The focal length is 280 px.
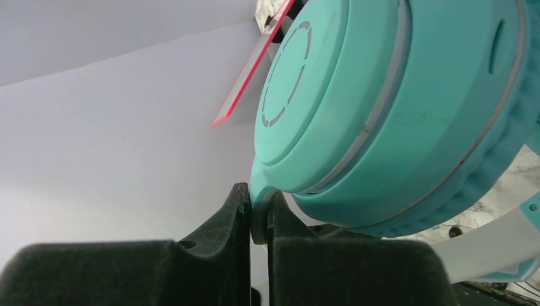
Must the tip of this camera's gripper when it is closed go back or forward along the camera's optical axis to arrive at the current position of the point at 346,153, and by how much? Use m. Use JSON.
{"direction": "back", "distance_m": 0.061}

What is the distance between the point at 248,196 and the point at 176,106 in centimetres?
80.1

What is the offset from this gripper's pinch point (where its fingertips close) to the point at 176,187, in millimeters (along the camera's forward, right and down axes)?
(680, -280, 80)

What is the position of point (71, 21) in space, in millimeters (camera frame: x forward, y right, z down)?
(644, -473, -313)

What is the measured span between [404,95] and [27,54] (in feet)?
3.056

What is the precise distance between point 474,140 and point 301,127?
52 millimetres

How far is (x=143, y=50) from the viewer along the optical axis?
852 millimetres

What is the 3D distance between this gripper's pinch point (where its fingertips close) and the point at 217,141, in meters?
0.738

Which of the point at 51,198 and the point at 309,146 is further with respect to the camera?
the point at 51,198

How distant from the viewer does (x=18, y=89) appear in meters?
0.771

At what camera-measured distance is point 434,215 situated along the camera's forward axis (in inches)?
3.78

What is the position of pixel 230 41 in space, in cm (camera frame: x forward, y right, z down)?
(90.8, -13.4, -37.4)

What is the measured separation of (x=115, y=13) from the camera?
0.668 meters

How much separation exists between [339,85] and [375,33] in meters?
0.017

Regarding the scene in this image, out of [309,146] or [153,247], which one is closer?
[153,247]

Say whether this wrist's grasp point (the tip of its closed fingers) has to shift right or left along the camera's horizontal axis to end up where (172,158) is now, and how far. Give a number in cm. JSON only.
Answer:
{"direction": "left", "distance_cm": 29.4}

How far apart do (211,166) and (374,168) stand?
79.8 cm

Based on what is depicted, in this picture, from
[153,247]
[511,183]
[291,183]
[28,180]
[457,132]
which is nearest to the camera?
[153,247]

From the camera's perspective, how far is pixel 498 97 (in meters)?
0.075

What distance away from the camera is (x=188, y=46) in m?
0.879

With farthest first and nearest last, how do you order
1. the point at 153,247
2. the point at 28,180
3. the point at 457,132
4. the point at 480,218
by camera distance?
1. the point at 28,180
2. the point at 480,218
3. the point at 457,132
4. the point at 153,247

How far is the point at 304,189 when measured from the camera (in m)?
0.104

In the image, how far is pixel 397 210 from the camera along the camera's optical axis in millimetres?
93

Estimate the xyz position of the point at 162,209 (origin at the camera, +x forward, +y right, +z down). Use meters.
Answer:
(0.815, -0.322, 0.162)

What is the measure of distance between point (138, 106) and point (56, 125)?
0.227 meters

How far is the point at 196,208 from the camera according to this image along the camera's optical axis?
0.834 metres

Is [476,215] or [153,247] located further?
[476,215]
